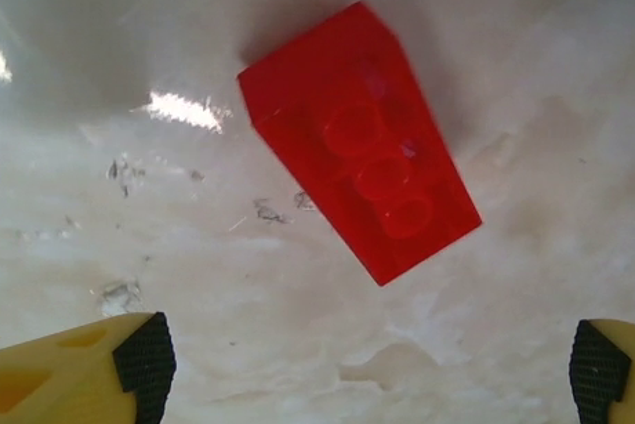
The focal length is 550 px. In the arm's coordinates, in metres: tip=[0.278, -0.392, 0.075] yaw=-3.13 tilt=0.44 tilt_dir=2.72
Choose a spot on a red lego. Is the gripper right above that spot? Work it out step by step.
Red lego: at (359, 144)
Where the gripper would land: (311, 215)
Gap right in the image ≈ 0.011 m
Gap up in the image ≈ 0.017 m
Image right, in the arm's axes = (cos(yaw), sin(yaw)) = (cos(-3.13), sin(-3.13)) = (-1.000, -0.012)
Image up, in the arm's axes = (-sin(yaw), cos(yaw)) = (0.012, -1.000)
Move = gap right × image right + gap up × image up = 0.011 × (-1.000, -0.012) + 0.017 × (0.012, -1.000) = (-0.011, -0.017) m
Goal = tip + move = (0.278, -0.392) + (-0.011, -0.017) = (0.267, -0.409) m
Length of the move = √((-0.011)² + (-0.017)²) = 0.02025 m
Lined up (within 0.02 m)? 0.02025 ≥ 0.02, so no
